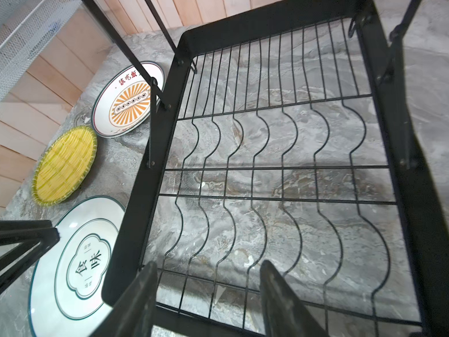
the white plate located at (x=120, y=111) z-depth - 44.2 centimetres
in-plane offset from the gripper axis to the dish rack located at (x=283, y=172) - right: 10.2 centimetres, then down: 3.8 centimetres
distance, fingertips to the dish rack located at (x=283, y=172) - 19.1 centimetres
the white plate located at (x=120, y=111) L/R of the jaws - left
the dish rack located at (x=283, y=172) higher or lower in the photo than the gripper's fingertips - higher
